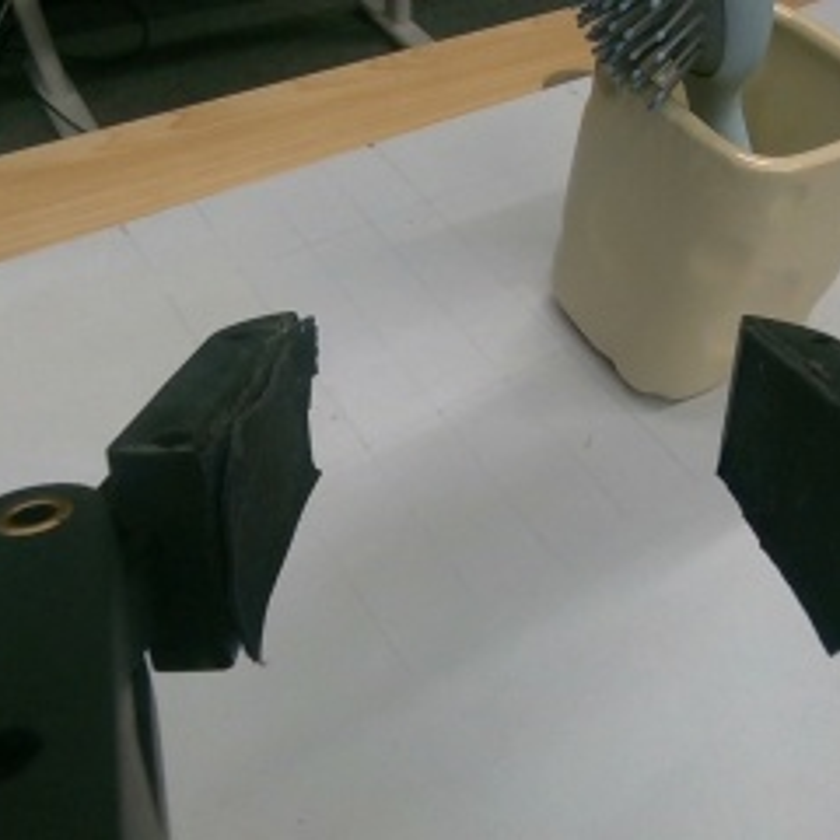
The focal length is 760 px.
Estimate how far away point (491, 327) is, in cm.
30.4
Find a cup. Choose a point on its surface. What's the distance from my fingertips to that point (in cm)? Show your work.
Where the fingertips would meet: pixel (513, 387), depth ≈ 10.8 cm
Cup: pixel (736, 225), depth ≈ 21.3 cm
Ahead = object depth − fingertip depth = 21.3 − 10.8 = 10.5 cm
Right of the fingertips ≈ 6.7 cm
Down from the fingertips ≈ -5.0 cm
Distance = √(ahead² + right² + down²) = √(10.5² + 6.7² + (-5.0)²) = 13.4 cm
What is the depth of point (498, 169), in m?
0.364
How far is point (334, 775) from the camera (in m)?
0.203
